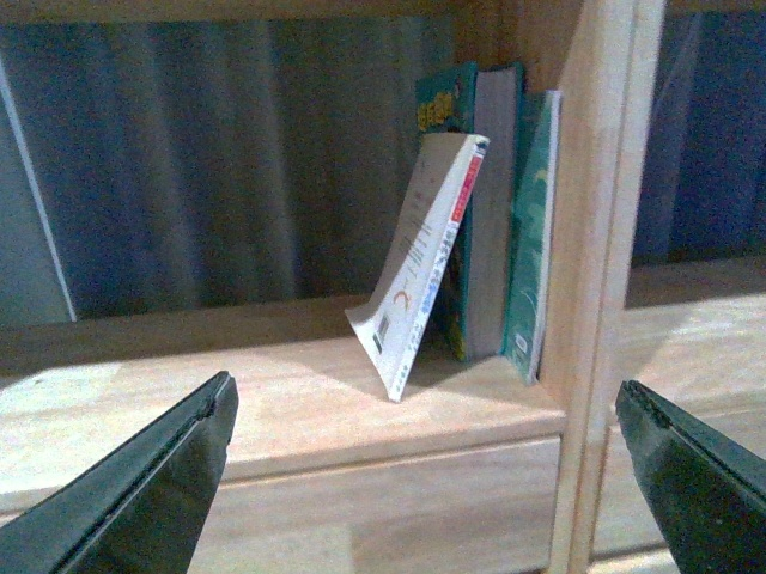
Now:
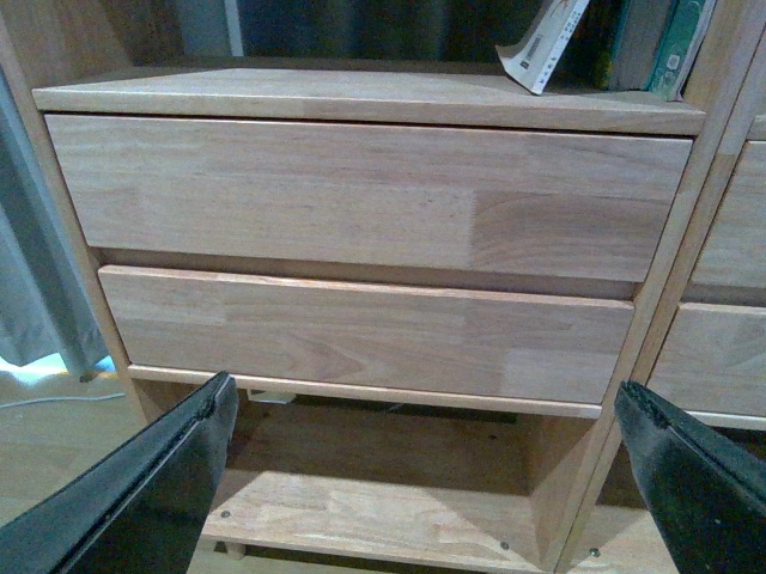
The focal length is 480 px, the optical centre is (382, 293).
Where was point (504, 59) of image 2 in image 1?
[355, 325]
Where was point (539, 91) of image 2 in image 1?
[397, 398]
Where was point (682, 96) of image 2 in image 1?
[539, 380]
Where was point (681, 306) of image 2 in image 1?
[590, 571]
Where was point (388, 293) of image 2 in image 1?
out of view
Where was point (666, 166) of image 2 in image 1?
[540, 465]
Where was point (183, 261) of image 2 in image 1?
out of view
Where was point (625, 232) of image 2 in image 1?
[517, 527]
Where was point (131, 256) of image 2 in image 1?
out of view
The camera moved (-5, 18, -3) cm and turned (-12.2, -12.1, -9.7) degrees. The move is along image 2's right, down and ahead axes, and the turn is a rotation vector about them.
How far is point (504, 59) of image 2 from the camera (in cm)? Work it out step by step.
In image 1: (355, 325)
Lens distortion: small
Corrected for the turn = (355, 325) rotated by (12.2, 12.1, 9.7) degrees = (461, 226)
Disparity in y = 226 - 59 = 167 px
Pixels from centre = 226 - 293 = -67 px
Depth = (focal length * move down - pixels from centre * move ahead) / disparity = (480 * 18 - (-67) * (-3)) / 167 = (8640 - 201) / 167 = 8439 / 167 = 50.5 cm
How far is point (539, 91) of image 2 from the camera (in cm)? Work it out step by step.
In image 1: (397, 398)
Lens distortion: small
Corrected for the turn = (397, 398) rotated by (12.2, 12.1, 9.7) degrees = (489, 305)
Disparity in y = 305 - 91 = 214 px
Pixels from centre = 305 - 293 = 12 px
Depth = (focal length * move down - pixels from centre * move ahead) / disparity = (480 * 18 - 12 * (-3)) / 214 = (8640 - (-36)) / 214 = 8676 / 214 = 40.5 cm
